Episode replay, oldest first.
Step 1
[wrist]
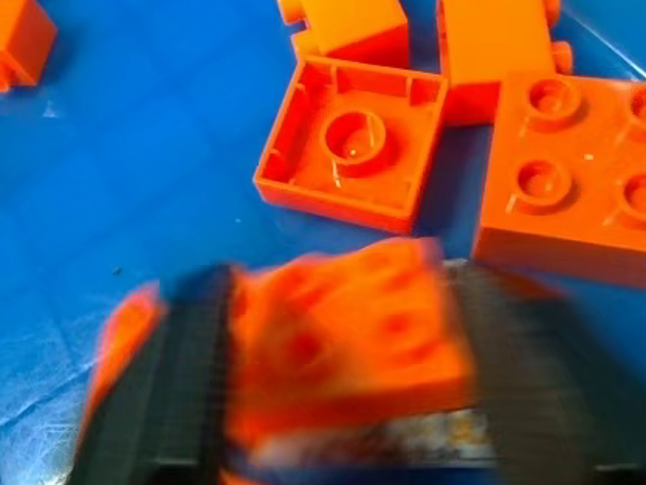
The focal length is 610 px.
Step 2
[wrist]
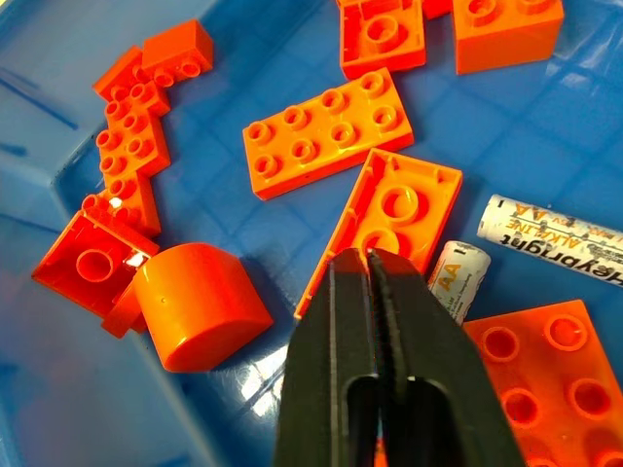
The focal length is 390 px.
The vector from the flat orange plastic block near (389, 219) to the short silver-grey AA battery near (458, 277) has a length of 27mm.
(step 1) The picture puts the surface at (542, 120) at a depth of 112mm.
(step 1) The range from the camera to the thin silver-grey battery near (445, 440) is 106mm.
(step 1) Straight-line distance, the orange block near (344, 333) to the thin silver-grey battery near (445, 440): 25mm.
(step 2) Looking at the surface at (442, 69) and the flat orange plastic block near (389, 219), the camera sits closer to the flat orange plastic block near (389, 219).
